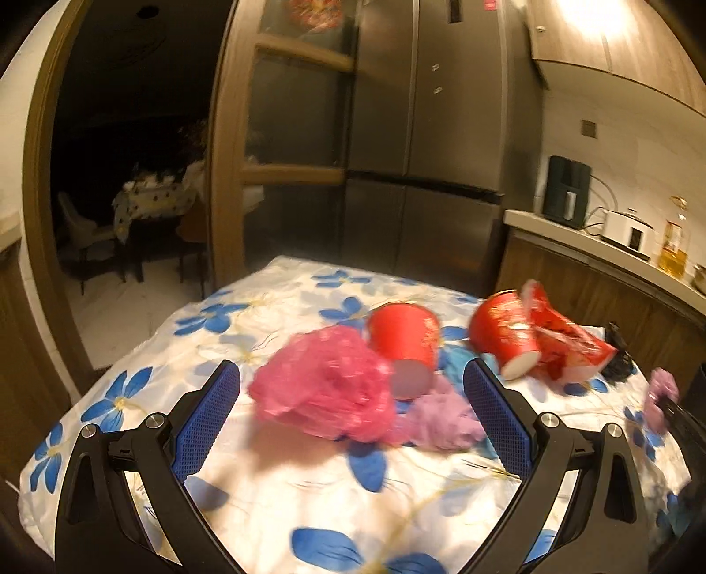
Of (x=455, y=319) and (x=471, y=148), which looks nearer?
(x=455, y=319)

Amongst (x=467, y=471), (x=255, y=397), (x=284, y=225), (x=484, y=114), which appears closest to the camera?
(x=255, y=397)

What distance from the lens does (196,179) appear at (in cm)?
118.8

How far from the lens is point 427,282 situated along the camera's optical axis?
39.05 inches

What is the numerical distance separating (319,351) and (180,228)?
1.784 metres

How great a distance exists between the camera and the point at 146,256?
1.674 meters

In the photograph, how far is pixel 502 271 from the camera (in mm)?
886

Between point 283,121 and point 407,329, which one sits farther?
point 283,121

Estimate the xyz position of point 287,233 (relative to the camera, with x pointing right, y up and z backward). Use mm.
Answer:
(-297, 259, -1235)

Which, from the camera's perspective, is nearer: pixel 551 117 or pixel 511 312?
pixel 511 312

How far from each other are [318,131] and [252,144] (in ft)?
1.172

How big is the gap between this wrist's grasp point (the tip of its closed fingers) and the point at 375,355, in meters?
0.059

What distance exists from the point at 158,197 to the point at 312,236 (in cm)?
135.4

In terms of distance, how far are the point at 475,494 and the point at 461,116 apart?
0.959 meters

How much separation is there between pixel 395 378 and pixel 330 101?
1327mm

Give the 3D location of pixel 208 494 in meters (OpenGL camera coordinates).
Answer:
(-0.089, -0.129, -0.116)

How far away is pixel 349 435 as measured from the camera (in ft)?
0.535

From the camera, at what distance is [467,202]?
0.801m

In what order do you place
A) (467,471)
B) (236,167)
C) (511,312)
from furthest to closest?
(236,167) → (511,312) → (467,471)

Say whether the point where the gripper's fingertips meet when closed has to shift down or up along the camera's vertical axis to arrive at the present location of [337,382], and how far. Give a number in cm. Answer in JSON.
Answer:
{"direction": "down", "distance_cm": 2.2}

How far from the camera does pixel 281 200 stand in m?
1.133

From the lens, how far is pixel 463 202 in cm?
81.0

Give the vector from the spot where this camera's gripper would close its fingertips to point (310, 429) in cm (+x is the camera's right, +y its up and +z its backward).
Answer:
(-2.4, -4.9, -1.5)

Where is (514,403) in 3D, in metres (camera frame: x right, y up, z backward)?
(0.055, -0.038, -0.073)

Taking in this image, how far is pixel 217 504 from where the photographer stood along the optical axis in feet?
0.368

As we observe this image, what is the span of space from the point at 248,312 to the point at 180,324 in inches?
3.72

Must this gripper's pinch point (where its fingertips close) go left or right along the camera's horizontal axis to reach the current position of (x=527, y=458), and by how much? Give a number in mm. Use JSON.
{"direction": "right", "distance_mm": 51}
